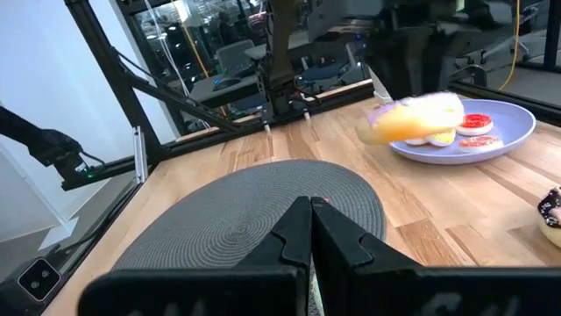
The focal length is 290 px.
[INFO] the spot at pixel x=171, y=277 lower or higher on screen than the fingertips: Lower.
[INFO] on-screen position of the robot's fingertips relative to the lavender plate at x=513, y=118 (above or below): Below.
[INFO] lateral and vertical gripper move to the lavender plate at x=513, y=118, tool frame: Right: 319 millimeters, then down: 34 millimeters.
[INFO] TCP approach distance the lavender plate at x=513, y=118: 310 millimeters.
